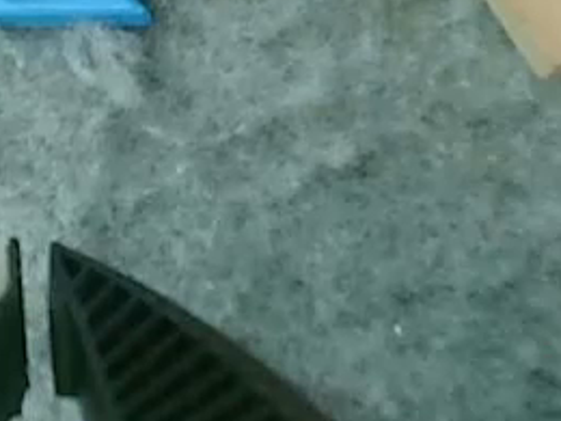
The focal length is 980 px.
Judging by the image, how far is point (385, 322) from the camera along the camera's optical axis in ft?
0.488

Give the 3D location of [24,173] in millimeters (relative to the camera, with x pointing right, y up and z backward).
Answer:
(-40, 5, -150)

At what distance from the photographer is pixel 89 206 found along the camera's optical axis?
0.490ft

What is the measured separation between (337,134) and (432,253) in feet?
0.071

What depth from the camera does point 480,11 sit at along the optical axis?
0.498 feet

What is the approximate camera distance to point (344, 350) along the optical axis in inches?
5.84

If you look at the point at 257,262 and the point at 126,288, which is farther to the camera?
the point at 257,262

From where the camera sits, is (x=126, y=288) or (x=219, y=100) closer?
(x=126, y=288)

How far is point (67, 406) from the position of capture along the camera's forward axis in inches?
5.69

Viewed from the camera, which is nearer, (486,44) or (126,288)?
(126,288)

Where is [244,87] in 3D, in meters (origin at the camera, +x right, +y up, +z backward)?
(-0.005, 0.019, -0.150)

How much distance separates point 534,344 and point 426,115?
0.035 m

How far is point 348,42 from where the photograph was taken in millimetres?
151

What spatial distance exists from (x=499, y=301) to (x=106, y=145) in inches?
2.40

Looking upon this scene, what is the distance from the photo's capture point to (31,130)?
0.497ft

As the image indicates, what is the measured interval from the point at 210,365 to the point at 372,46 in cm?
6.5

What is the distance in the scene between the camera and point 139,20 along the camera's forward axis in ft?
0.472

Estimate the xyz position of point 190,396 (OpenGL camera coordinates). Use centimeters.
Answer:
(-0.9, -1.9, -10.2)

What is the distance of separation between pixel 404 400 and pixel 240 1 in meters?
0.063

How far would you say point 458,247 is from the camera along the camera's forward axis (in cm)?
15.0
